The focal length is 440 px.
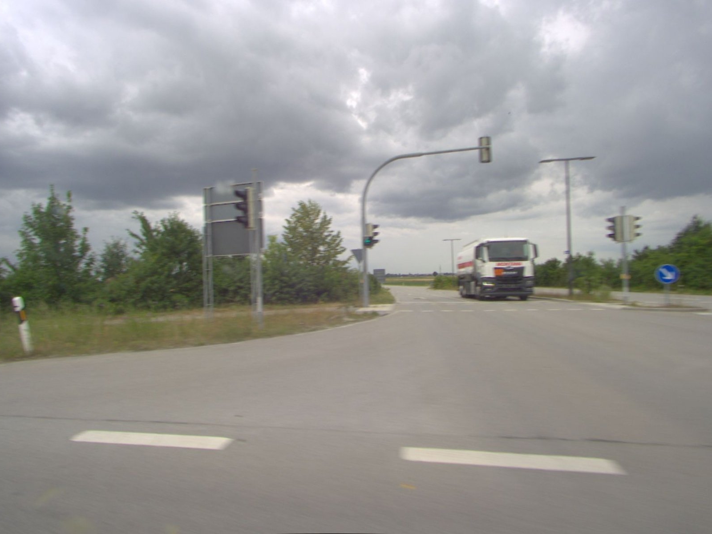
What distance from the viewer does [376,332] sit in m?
10.2

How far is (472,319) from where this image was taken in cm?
1282

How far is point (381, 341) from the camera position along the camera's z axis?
346 inches

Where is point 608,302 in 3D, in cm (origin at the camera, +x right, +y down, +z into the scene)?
(1074, 145, 1929)

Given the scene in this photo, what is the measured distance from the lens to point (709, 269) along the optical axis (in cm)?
2845

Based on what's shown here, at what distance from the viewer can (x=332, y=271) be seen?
2393 cm

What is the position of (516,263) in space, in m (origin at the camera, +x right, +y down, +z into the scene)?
(7.58, -0.15, 21.25)

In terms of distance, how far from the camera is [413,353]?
7.55 metres

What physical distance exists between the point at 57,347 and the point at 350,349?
5610 millimetres

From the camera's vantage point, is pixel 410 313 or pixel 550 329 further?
pixel 410 313

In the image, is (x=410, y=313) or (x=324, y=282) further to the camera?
(x=324, y=282)

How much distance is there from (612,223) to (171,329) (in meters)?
16.2

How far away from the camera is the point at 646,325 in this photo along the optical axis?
11.0 metres

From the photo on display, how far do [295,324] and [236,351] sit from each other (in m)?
3.61

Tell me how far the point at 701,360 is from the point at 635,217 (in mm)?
12046

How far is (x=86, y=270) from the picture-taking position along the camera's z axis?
1824 centimetres

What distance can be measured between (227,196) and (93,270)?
1026 cm

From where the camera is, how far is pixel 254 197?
10.4 metres

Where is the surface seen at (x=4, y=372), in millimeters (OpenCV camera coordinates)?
(-5333, 1534, 6288)

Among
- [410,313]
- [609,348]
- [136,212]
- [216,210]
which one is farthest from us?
[136,212]

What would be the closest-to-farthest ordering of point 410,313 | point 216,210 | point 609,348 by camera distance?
point 609,348 → point 216,210 → point 410,313

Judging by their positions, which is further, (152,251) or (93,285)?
(152,251)

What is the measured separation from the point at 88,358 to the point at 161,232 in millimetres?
14063
